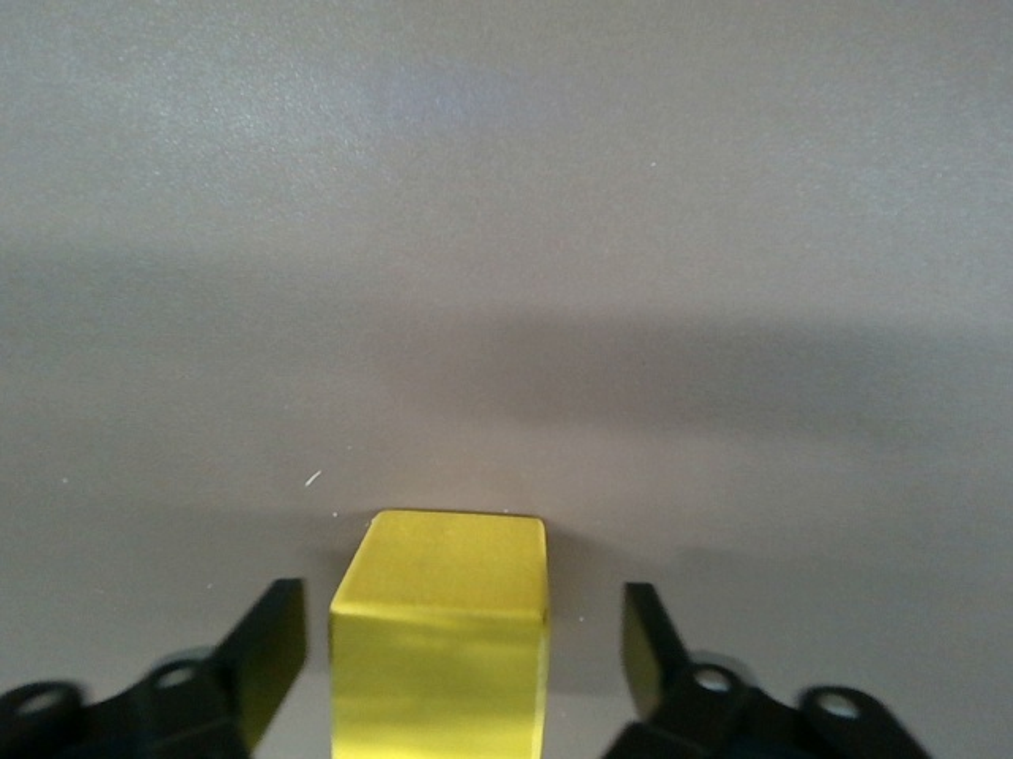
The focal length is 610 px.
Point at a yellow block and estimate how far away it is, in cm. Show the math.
Position in the image: (440, 600)
Edges: (330, 634), (548, 634)
Span in pixels = 548 - 330 = 218 px
Real span ≈ 4.8 cm
Depth = focal length × real span / span in pixels = 610 × 4.8 / 218 = 13.4 cm
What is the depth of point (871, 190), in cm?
15.4
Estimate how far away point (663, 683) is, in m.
0.12
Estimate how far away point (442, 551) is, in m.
0.16
